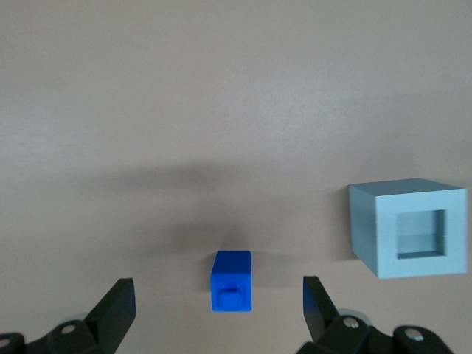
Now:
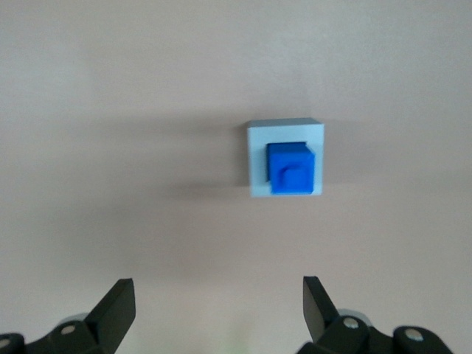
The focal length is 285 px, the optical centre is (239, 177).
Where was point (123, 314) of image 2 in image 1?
on the gripper
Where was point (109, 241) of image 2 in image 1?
[165, 344]
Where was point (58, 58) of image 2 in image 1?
[117, 127]
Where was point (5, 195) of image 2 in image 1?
[37, 291]
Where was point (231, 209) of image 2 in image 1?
hidden
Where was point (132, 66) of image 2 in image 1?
[204, 131]
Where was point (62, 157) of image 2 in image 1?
[112, 241]
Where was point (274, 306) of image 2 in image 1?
out of view
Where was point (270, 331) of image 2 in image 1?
out of view
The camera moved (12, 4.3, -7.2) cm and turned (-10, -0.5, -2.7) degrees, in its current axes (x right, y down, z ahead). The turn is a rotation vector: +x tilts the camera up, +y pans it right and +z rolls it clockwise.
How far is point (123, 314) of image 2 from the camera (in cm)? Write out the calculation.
Match in image 1: it moves with the camera, so can't triangulate
Estimated depth ≈ 13.2 cm
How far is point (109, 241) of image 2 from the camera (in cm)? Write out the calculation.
Match in image 1: (165, 344)
Lens distortion: small
Corrected for the turn = (165, 344) rotated by (10, 0.5, 2.7) degrees = (167, 279)
Parallax in x = 167 - 109 = 58 px
Pixels from centre = 167 - 239 = -72 px
Depth = (focal length * move right - pixels from centre * move ahead) / parallax = (285 * 12 - (-72) * (-7.2)) / 58 = (3420 - 518.4) / 58 = 2901.6 / 58 = 50.0 cm
